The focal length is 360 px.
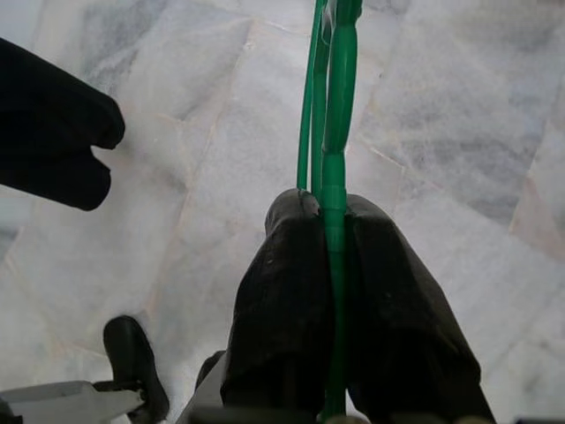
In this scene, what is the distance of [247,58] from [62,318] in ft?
1.944

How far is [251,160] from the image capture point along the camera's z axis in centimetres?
66.2

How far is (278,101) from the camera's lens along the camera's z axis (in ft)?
2.210

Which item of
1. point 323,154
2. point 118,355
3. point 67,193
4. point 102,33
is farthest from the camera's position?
point 102,33

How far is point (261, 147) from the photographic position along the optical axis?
66.4 cm

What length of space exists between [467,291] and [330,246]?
659 millimetres

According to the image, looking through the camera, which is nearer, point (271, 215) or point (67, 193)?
point (271, 215)

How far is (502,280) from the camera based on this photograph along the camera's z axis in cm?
63.2

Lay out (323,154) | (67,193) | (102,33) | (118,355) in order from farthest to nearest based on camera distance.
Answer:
(102,33)
(118,355)
(67,193)
(323,154)

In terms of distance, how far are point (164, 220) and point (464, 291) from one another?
555 millimetres

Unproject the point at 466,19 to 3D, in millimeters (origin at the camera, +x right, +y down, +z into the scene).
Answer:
(355, -364, 684)

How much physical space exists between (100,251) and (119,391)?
0.833ft

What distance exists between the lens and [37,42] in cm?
71.7

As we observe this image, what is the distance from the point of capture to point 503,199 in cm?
65.1

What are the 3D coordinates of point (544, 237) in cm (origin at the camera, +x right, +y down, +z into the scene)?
(47.2, 5.1, 64.2)

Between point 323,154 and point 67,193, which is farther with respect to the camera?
point 67,193

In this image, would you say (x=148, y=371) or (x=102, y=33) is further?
(x=102, y=33)

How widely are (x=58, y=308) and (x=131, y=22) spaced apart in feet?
1.865

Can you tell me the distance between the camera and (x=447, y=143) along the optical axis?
0.661m

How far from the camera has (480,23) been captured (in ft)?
2.242

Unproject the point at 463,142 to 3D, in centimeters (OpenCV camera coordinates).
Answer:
(33.5, -12.3, 66.1)

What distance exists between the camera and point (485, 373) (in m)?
0.618

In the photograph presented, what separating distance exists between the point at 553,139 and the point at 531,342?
0.372m
